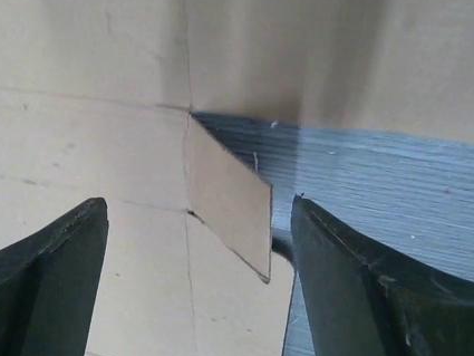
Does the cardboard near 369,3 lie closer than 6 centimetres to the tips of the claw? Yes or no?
No.

